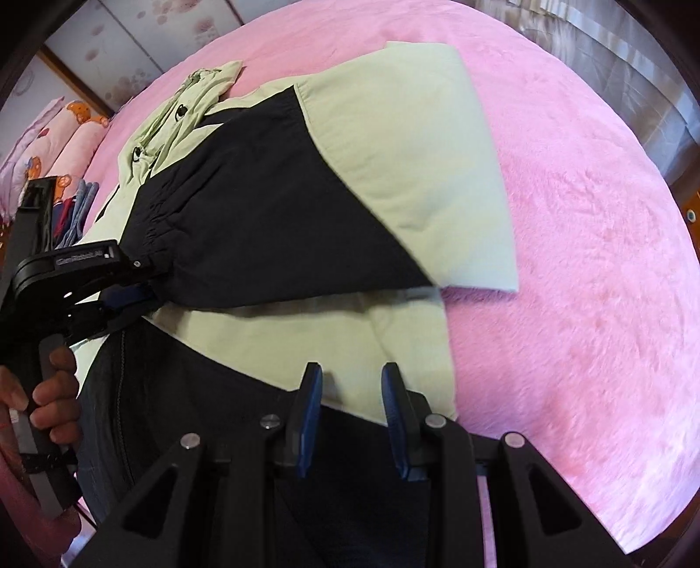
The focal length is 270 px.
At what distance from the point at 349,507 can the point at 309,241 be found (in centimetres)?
14.9

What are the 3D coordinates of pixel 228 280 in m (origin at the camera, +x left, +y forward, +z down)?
(0.081, 0.162, -0.012)

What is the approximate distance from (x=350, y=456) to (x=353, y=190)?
0.15 metres

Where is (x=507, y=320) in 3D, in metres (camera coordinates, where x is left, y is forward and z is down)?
(-0.079, 0.119, 0.011)

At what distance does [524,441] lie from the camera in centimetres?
6.1

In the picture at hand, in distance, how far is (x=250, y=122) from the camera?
0.637 feet

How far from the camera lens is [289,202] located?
0.518ft

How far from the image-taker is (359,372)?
0.13 m

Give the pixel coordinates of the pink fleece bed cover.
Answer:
(591, 262)

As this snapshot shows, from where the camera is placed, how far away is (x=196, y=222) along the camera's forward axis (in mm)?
185

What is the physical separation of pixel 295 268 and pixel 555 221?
16.1 cm

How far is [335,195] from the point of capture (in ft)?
0.49

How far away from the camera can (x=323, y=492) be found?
11.6cm

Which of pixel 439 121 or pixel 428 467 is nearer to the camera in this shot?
pixel 428 467

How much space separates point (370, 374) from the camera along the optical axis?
0.420 ft

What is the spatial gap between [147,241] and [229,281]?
143 millimetres

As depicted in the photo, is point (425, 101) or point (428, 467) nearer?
point (428, 467)

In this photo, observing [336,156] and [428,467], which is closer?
[428,467]
